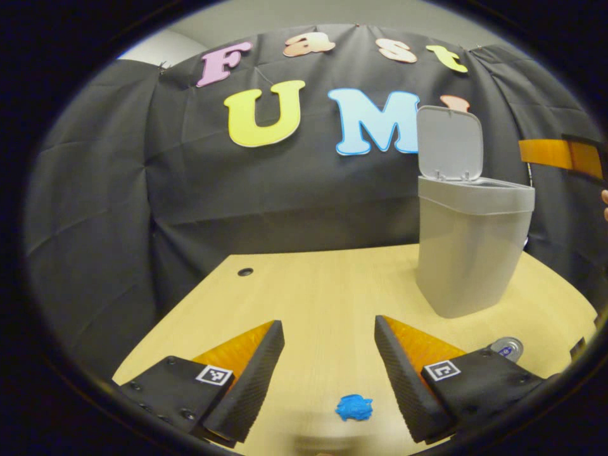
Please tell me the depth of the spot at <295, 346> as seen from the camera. 33 centimeters
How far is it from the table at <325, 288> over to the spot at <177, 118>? 112 centimeters
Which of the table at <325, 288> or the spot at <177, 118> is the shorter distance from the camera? the table at <325, 288>
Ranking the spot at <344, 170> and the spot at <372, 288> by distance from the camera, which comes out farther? the spot at <344, 170>
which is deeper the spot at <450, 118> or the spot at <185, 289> the spot at <185, 289>
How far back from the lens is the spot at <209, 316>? 44 centimeters
